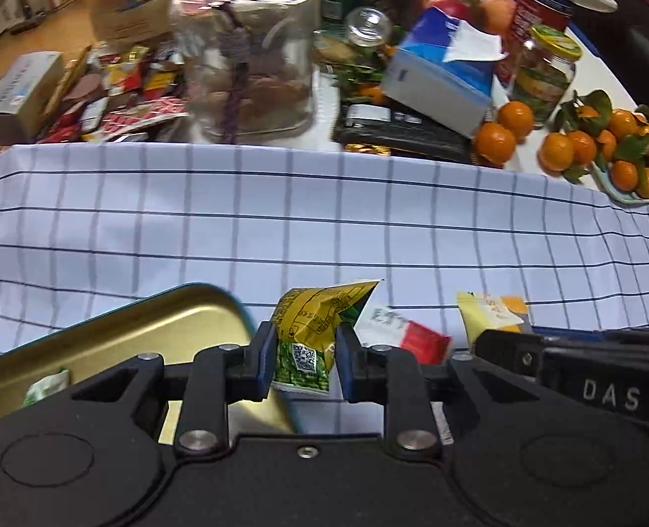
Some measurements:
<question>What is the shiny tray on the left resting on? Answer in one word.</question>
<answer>Cloth</answer>
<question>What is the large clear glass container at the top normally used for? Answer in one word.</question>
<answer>Storage</answer>
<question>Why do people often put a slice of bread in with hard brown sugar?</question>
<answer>To soften it</answer>
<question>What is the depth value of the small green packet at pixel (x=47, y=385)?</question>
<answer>The camera is 212 mm from the small green packet at pixel (x=47, y=385).</answer>
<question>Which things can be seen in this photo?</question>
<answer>A black gripper, small packets, a gold tray, a checked cloth, jars, boxes and small orange fruit are in view.</answer>
